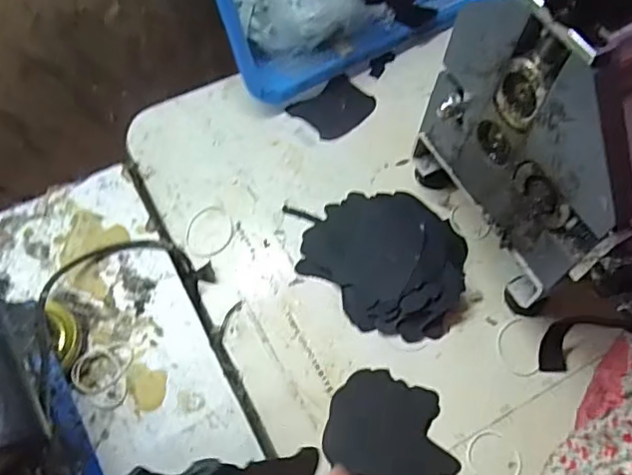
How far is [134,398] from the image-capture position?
507 mm

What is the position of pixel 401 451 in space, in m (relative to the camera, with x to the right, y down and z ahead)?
(0.075, 0.188, 0.509)

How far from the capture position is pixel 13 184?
2.863 feet

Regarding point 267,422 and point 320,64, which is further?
point 320,64

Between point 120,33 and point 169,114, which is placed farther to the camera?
point 120,33

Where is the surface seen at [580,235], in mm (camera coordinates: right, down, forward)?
(199, -2, 435)

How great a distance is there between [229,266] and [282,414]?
0.507 ft

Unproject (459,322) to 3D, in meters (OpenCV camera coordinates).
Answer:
(0.140, 0.084, 0.568)

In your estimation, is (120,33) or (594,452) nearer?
(594,452)

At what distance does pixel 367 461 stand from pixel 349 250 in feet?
0.64

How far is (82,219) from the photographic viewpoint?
57.6 cm

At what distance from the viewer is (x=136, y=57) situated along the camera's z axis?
0.83m

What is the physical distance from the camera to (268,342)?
21.67 inches

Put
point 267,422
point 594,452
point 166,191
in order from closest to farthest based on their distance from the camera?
point 594,452 < point 267,422 < point 166,191

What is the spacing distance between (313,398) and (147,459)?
0.496ft

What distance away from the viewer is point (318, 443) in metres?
0.51

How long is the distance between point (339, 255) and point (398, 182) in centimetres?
11.9

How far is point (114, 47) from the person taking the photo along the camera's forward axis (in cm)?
79.1

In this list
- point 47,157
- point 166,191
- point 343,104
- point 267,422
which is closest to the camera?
point 267,422

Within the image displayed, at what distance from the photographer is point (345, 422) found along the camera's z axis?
0.52 meters

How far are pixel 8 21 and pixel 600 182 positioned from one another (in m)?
0.67

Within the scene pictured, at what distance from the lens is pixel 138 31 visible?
79.7 centimetres

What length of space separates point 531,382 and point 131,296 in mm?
385
